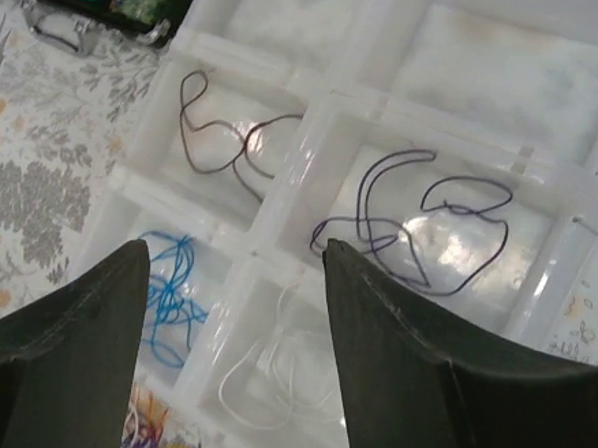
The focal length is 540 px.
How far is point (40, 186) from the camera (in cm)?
56.8
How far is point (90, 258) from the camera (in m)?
0.473
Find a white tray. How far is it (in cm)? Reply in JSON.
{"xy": [332, 22], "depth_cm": 45.2}
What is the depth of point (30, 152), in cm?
58.4
